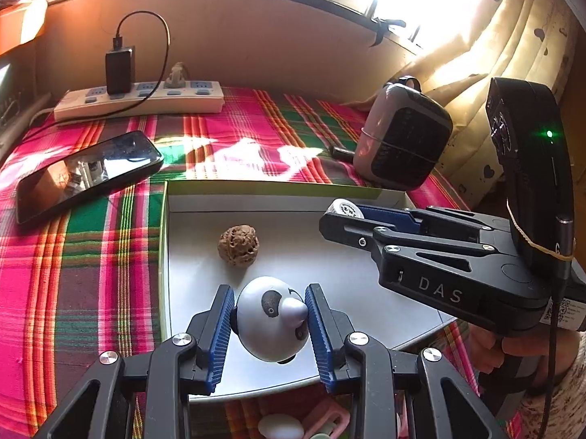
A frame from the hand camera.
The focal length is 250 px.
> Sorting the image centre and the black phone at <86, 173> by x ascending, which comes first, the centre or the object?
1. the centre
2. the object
2
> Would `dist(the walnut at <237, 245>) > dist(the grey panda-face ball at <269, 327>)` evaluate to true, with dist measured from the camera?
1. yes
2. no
1
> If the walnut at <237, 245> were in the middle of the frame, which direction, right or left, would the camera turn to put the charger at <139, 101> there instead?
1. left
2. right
1
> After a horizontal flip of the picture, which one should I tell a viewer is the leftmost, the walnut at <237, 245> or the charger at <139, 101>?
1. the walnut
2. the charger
1
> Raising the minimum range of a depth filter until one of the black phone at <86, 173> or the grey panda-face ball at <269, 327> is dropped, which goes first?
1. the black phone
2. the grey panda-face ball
2
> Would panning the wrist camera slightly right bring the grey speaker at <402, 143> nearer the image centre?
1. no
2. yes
2
